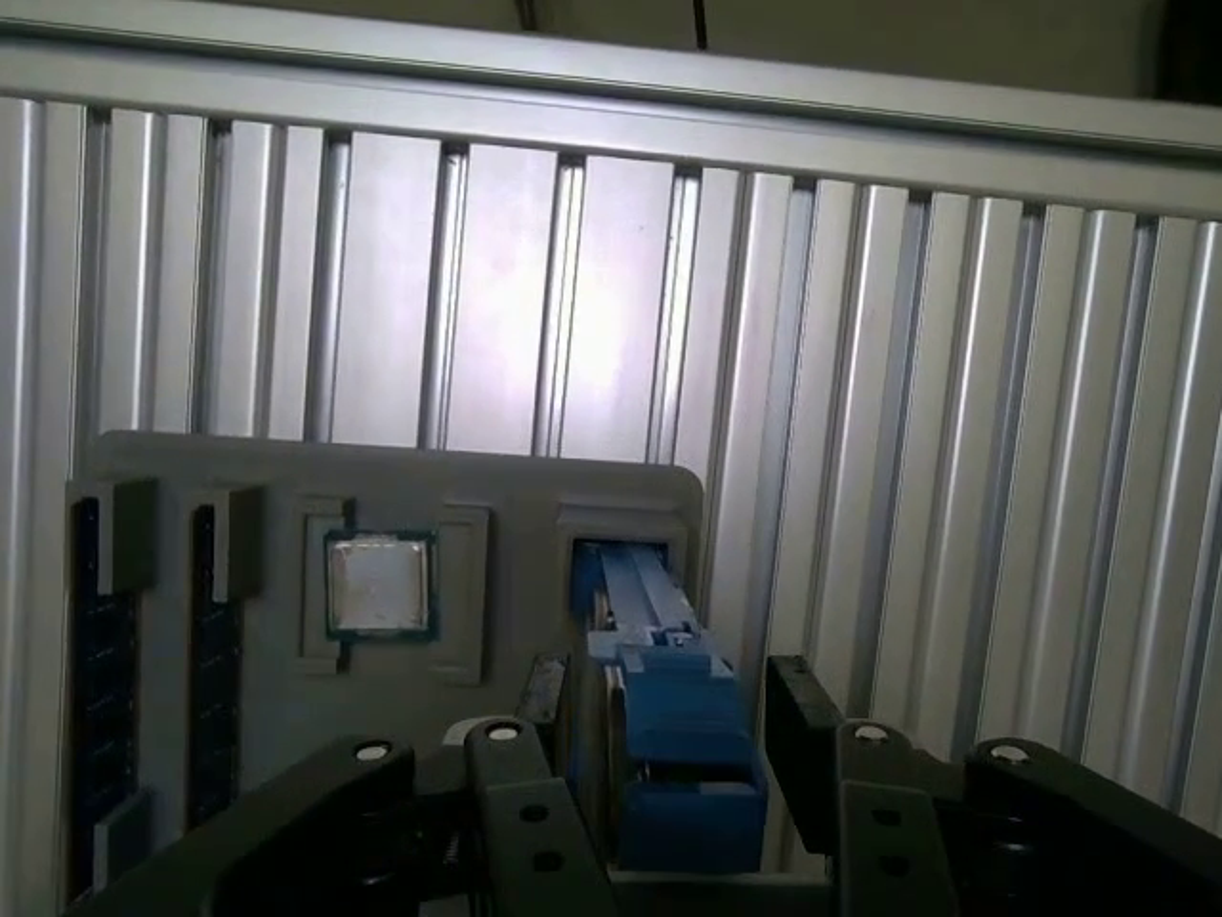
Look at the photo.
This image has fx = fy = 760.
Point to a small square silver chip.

379,583

